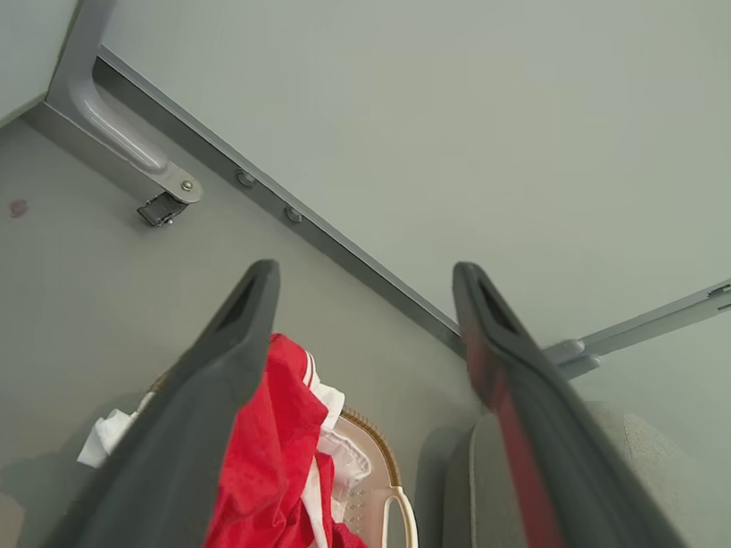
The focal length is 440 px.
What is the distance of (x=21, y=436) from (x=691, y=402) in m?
1.188

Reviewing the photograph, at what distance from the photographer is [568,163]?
60.2 cm

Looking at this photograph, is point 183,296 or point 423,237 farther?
point 423,237

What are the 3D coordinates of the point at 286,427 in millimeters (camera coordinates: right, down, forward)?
(-69, 137, 397)

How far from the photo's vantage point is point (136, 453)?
0.061 meters

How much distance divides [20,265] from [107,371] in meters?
0.149

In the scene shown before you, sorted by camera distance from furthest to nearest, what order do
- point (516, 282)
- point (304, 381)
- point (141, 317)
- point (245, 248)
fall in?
point (516, 282)
point (245, 248)
point (141, 317)
point (304, 381)

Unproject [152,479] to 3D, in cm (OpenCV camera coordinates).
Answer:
(-2.9, 2.8, 5.9)

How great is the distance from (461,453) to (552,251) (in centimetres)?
35.2

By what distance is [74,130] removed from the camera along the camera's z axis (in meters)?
0.555

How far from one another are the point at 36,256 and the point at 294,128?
0.359 meters

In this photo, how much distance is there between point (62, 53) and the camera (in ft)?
1.414

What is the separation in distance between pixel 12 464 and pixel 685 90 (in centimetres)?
81.9

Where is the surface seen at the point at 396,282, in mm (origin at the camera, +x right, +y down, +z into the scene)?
(60, 14, 816)

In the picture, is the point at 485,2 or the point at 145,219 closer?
the point at 485,2

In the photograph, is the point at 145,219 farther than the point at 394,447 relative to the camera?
No

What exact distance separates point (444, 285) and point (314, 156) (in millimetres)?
336

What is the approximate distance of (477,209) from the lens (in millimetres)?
675

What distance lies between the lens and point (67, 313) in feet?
1.540

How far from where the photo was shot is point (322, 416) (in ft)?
1.383

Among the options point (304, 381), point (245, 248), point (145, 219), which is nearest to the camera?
point (304, 381)

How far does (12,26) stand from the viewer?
33.1 centimetres

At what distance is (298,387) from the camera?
385 millimetres
